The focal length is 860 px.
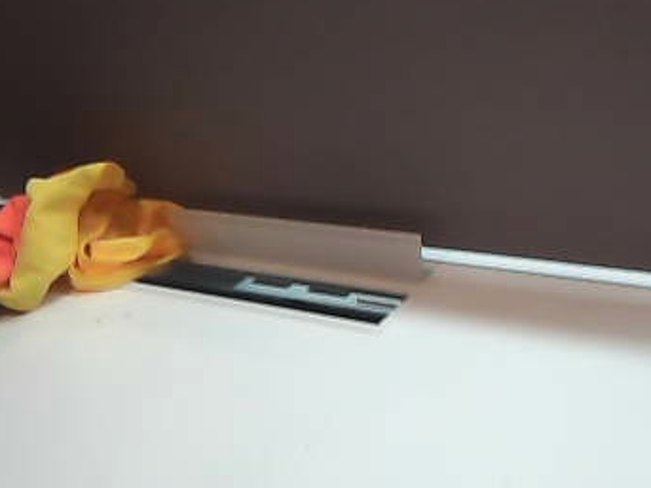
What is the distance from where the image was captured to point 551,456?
62.5 centimetres

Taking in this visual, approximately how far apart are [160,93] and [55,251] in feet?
0.72

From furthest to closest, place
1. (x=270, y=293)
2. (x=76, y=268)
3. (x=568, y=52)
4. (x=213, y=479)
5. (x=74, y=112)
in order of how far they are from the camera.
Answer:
(x=74, y=112), (x=76, y=268), (x=270, y=293), (x=568, y=52), (x=213, y=479)

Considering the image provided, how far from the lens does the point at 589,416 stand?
2.159 ft

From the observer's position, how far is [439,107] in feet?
2.76

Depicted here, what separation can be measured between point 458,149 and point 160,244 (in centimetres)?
41.3

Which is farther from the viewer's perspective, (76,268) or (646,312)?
(76,268)

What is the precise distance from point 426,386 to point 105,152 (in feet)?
2.00

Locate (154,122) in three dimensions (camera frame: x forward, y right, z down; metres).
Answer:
(1.074, -0.207, -0.148)

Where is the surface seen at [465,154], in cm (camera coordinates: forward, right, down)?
(84.9, 14.0, -8.9)

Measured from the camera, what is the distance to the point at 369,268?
946 mm

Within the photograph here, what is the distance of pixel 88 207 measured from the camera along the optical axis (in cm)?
108.9

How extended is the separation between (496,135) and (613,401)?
0.28m

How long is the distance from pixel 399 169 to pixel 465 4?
19.6cm

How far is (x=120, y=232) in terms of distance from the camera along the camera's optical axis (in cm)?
111.4

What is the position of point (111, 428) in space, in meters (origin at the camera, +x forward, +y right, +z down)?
(0.773, -0.186, 0.161)

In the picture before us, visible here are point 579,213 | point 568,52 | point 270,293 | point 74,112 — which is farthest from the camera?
point 74,112

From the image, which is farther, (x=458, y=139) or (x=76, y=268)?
(x=76, y=268)

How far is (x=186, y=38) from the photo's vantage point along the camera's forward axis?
3.224 ft

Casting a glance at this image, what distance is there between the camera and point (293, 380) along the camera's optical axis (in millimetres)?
786

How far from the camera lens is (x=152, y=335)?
919 mm

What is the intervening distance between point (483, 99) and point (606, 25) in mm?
139

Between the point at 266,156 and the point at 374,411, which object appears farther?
the point at 266,156
